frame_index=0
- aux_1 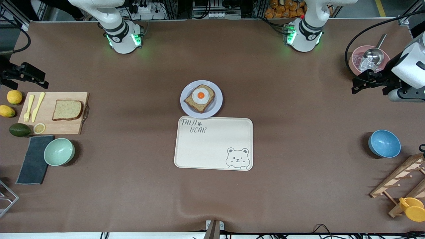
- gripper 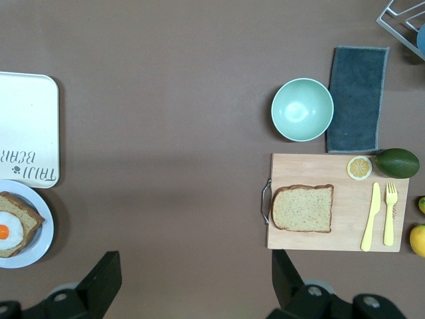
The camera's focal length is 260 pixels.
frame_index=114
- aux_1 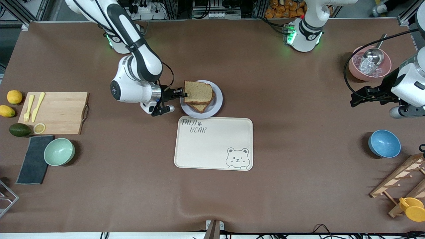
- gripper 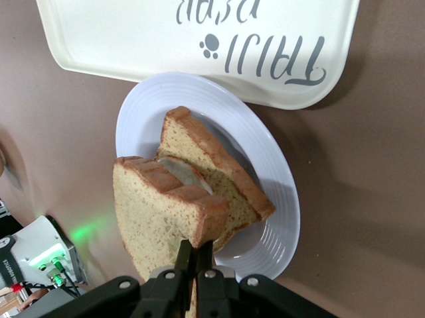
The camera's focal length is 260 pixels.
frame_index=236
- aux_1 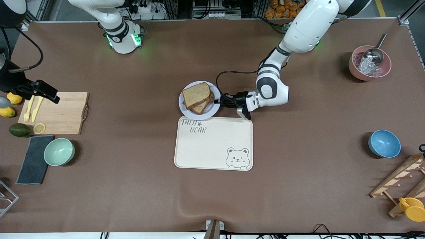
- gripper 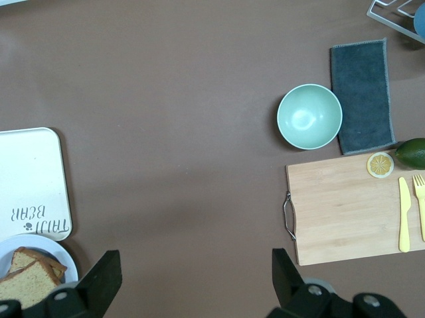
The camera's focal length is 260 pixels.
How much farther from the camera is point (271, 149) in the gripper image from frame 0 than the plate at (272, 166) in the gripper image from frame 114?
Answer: 42.9 centimeters.
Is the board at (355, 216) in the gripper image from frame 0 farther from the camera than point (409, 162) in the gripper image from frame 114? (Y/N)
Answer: Y.
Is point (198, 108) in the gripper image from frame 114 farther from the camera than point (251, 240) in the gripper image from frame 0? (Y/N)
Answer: N.
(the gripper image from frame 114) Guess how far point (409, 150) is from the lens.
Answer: About 15.7 centimeters.
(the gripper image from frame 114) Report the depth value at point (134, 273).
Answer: About 50.3 centimeters.
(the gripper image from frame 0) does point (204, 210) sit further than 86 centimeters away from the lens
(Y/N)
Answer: N.
